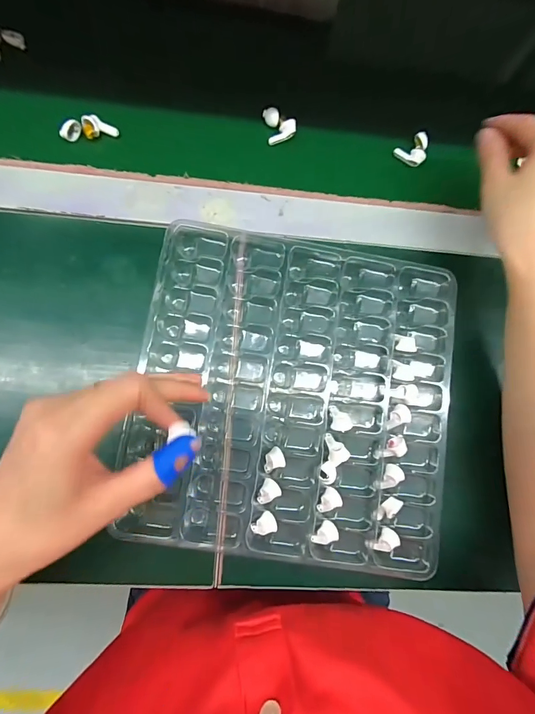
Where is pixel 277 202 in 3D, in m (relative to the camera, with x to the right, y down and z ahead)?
(0.009, -0.146, 0.336)

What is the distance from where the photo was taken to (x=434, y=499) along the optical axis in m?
0.278

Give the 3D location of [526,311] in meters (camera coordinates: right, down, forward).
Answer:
(0.196, -0.035, 0.270)

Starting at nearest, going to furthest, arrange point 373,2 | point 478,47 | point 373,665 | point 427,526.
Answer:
point 373,665 < point 427,526 < point 373,2 < point 478,47

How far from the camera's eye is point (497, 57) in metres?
0.889

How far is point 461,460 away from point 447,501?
4.2 centimetres

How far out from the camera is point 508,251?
272mm

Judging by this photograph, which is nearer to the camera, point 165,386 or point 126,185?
point 165,386

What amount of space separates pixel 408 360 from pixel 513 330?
0.266 ft

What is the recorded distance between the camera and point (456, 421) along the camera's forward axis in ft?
1.165

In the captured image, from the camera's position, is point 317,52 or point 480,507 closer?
point 480,507

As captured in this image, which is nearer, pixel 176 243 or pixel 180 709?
pixel 180 709

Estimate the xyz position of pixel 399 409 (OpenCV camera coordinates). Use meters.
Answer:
(0.109, 0.043, 0.293)

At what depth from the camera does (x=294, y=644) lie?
21.5 centimetres

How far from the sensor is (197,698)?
0.189 metres

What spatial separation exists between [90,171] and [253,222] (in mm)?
150

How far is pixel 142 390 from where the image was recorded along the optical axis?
175 millimetres

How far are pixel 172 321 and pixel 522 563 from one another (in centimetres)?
32.8

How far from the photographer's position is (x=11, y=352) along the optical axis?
0.295m

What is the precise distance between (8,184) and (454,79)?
3.537 feet

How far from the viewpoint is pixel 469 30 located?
851 millimetres

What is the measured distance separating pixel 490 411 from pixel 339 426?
0.154 m

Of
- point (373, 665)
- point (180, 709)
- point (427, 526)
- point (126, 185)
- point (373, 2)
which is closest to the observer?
point (180, 709)
